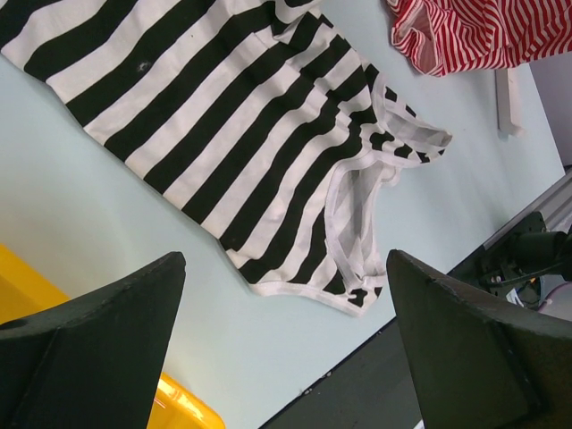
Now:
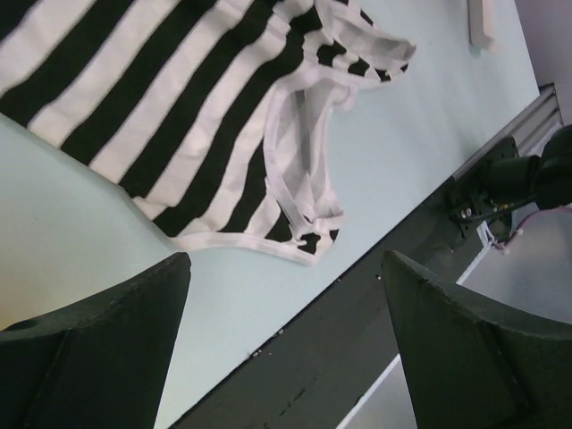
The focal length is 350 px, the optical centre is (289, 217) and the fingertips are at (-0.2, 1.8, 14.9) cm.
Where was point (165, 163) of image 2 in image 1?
[254, 224]
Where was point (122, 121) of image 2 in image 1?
[226, 191]
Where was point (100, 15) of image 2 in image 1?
[216, 113]
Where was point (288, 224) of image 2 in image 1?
[342, 279]
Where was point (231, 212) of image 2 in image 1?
[300, 266]
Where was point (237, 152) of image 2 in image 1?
[304, 217]
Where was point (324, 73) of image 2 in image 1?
[377, 157]
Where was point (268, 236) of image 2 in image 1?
[325, 288]
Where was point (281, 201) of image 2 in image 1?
[336, 259]
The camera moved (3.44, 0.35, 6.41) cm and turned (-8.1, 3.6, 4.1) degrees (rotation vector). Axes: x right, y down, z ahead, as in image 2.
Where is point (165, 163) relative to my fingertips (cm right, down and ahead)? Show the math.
In image 1: (254, 224)
Lens distortion: small
Corrected for the turn = (254, 224) rotated by (8.1, -3.6, -4.1) degrees = (230, 178)
Disparity in x = 230 − 165 = 65 px
Pixels from centre = 230 − 289 = -59 px
Depth = (focal length × move right − pixels from centre × move ahead) / disparity = (350 × 3.44 − (-59) × 6.41) / 65 = (1204 − (-378.19)) / 65 = 1582.19 / 65 = 24.3 cm
Right of the camera = (x − centre x) × depth / focal length = (165 − 289) × 24.3 / 350 = -8.6 cm
Down from the camera = (y − centre y) × depth / focal length = (163 − 217) × 24.3 / 350 = -3.7 cm
From the fingertips = (right, down, depth) − fingertips = (-8.6, -3.7, 24.3) − (-0.2, 1.8, 14.9) = (-8.4, -5.5, 9.4) cm
If I closed now, would that point be between the fingertips? no
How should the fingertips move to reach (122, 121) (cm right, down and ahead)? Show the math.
In image 1: (226, 191)
Lens distortion: small
Corrected for the turn = (226, 191) rotated by (8.1, -3.6, -4.1) degrees = (198, 145)
Disparity in x = 198 − 122 = 76 px
Pixels from centre = 198 − 289 = -91 px
Depth = (focal length × move right − pixels from centre × move ahead) / disparity = (350 × 3.44 − (-91) × 6.41) / 76 = (1204 − (-583.31)) / 76 = 1787.31 / 76 = 23.5 cm
Right of the camera = (x − centre x) × depth / focal length = (122 − 289) × 23.5 / 350 = -11.2 cm
Down from the camera = (y − centre y) × depth / focal length = (121 − 217) × 23.5 / 350 = -6.4 cm
From the fingertips = (right, down, depth) − fingertips = (-11.2, -6.4, 23.5) − (-0.2, 1.8, 14.9) = (-11.0, -8.2, 8.6) cm
If I closed now, would that point be between the fingertips? no
